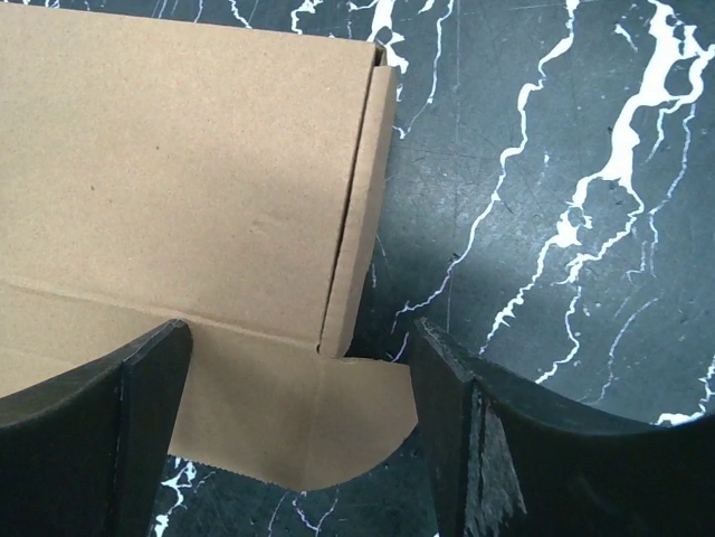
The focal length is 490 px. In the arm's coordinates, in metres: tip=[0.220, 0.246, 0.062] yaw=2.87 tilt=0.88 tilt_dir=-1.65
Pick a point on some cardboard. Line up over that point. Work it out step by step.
Cardboard: at (124, 173)
Spot straight below the gripper: (296, 330)
Error right in the image ~ -0.054 m
Error up in the image ~ 0.049 m
Image right, in the arm's axes = (cos(yaw), sin(yaw)) = (cos(2.87), sin(2.87)) = (-0.963, 0.268)
Image up, in the arm's axes = (-sin(yaw), cos(yaw)) = (-0.268, -0.963)
Move = error right * image right + error up * image up = -0.054 * (-0.963, 0.268) + 0.049 * (-0.268, -0.963) = (0.039, -0.062) m
Goal = tip + move = (0.220, 0.246) + (0.039, -0.062) = (0.259, 0.184) m
Distance to move = sqrt(0.039**2 + (-0.062)**2) = 0.073 m
Lined up before the move (within 0.02 m)? 0.073 >= 0.02, so no
